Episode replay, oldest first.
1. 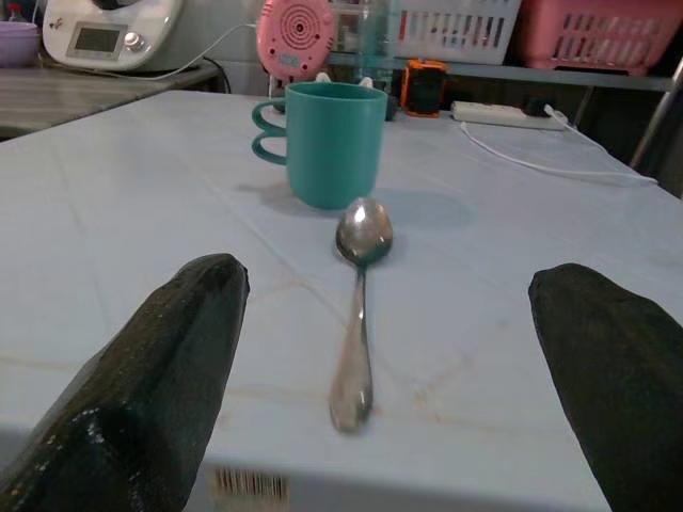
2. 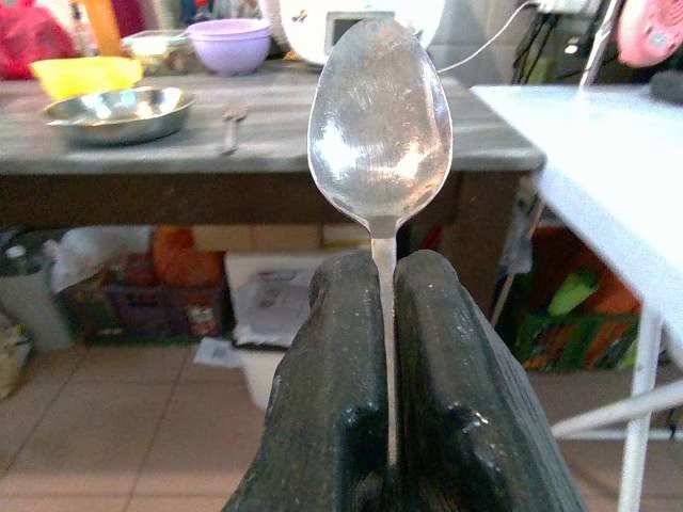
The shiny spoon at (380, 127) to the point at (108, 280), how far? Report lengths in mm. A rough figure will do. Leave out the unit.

1170

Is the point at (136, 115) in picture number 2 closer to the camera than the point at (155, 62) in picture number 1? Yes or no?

yes

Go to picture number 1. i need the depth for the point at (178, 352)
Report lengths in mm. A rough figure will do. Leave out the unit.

65

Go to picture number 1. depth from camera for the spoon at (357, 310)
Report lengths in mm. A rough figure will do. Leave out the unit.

251

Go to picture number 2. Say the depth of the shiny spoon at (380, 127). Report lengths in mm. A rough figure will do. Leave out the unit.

116

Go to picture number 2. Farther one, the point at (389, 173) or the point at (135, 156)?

point at (135, 156)

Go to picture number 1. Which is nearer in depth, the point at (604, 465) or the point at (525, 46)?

point at (604, 465)

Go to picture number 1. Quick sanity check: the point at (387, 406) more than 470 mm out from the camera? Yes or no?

no

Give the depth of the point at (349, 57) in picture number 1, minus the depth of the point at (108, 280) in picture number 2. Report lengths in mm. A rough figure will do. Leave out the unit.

-343

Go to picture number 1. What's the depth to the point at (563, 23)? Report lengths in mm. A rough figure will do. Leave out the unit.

700

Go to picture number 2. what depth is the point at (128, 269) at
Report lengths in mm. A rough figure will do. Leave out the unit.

1092

